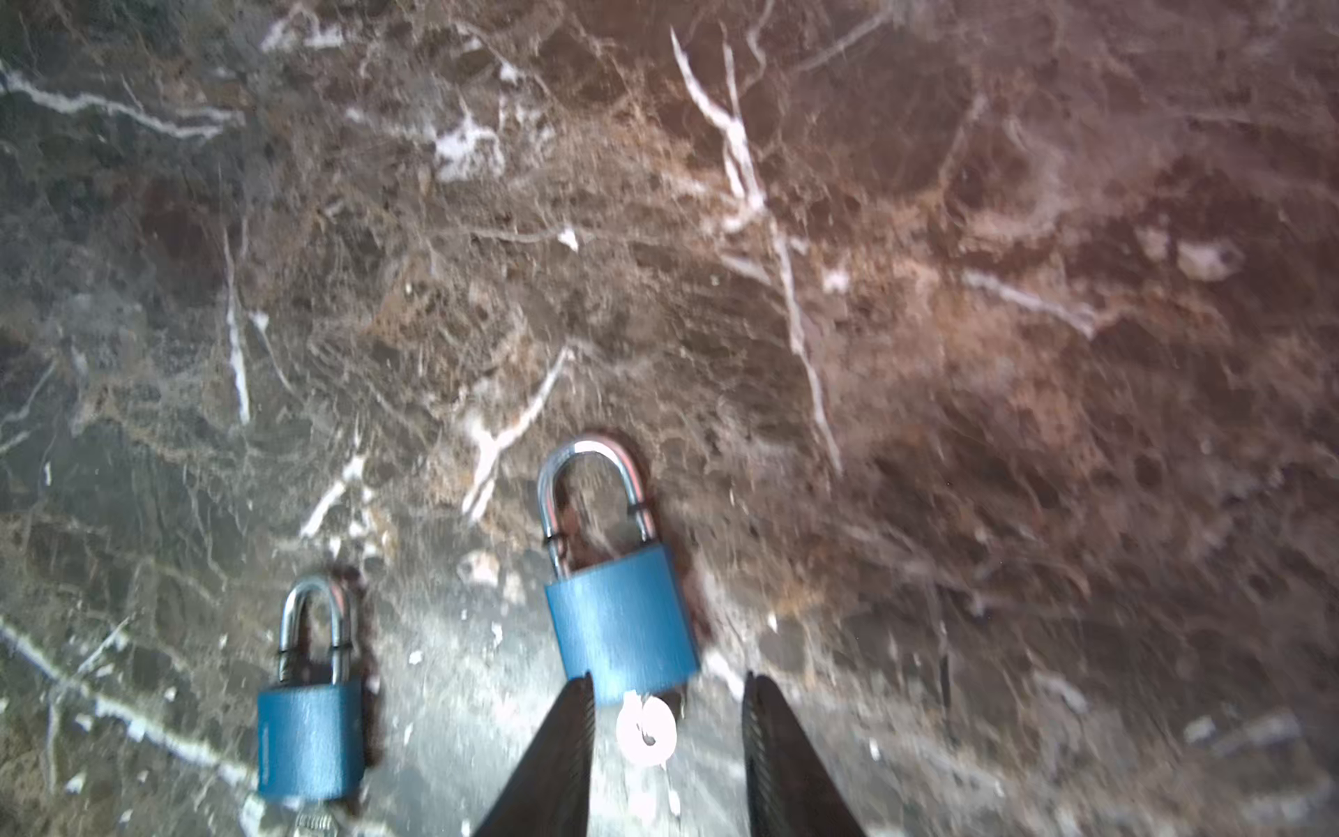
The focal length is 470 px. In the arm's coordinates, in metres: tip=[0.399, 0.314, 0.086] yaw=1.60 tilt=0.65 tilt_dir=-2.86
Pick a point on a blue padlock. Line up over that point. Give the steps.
Blue padlock: pixel (616, 605)
Going straight down, the gripper lands at: (691, 633)
Error right in the image ≈ -0.024 m
Error up in the image ≈ 0.008 m
Image right, in the arm's axes = (cos(yaw), sin(yaw)) = (cos(1.60), sin(1.60)) = (-0.029, 1.000)
Image up, in the arm's axes = (-sin(yaw), cos(yaw)) = (-1.000, -0.029)
Move = error right × image right + error up × image up = -0.024 × (-0.029, 1.000) + 0.008 × (-1.000, -0.029) = (-0.007, -0.024) m
New position = tip + move = (0.399, 0.314) + (-0.007, -0.024) = (0.392, 0.290) m
Distance to move = √((-0.007)² + (-0.024)²) = 0.025 m
Already lined up (within 0.02 m)? 0.025 ≥ 0.02, so no
